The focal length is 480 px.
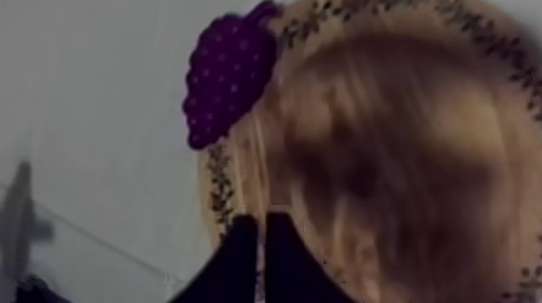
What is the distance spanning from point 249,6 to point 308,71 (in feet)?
0.269

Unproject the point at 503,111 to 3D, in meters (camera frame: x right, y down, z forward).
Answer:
(0.165, -0.027, 0.309)

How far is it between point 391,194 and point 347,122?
6.5 centimetres

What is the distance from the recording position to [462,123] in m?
0.324

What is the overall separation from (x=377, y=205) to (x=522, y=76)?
0.145 m

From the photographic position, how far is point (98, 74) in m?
0.484

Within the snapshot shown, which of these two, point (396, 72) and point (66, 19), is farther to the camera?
point (66, 19)

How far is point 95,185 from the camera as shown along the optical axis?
485 mm

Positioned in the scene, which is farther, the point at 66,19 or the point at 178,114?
the point at 66,19

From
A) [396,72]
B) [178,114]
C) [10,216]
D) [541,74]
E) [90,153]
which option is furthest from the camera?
[10,216]

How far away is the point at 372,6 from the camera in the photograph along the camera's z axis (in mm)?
348

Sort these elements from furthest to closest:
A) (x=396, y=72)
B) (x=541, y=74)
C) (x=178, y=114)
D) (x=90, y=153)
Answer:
(x=90, y=153) → (x=178, y=114) → (x=396, y=72) → (x=541, y=74)

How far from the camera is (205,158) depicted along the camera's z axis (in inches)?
16.15

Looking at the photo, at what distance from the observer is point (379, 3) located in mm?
345

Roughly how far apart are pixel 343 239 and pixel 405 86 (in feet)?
0.414

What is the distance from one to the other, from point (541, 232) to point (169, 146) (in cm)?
32.5

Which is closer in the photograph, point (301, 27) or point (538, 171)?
point (538, 171)

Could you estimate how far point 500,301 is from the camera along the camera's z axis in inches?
12.06

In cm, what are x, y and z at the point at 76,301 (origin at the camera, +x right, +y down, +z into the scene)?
(-22.4, 17.5, 50.0)

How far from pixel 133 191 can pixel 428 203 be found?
281mm

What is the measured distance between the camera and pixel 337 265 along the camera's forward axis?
1.195 ft

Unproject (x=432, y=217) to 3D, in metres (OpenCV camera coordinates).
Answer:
(0.118, 0.050, 0.335)

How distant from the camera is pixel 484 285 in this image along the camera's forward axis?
1.028 ft
